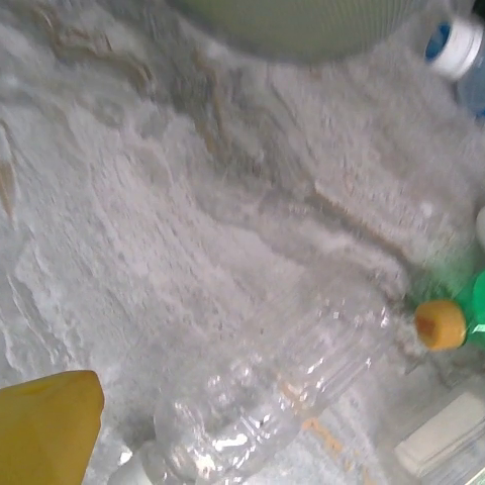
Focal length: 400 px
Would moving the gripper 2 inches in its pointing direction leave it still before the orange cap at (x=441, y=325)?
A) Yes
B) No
A) Yes
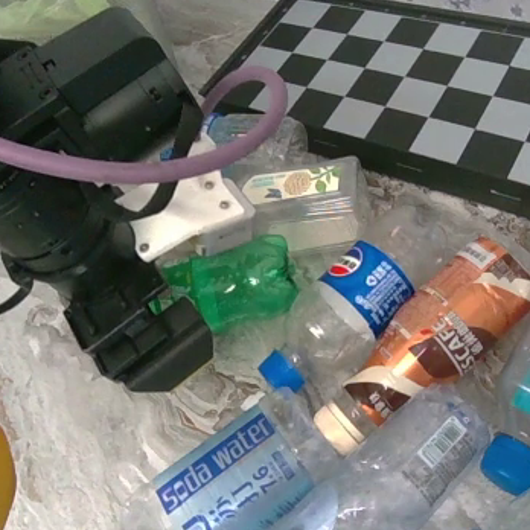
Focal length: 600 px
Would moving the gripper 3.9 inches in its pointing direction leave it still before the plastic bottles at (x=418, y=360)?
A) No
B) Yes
B) Yes
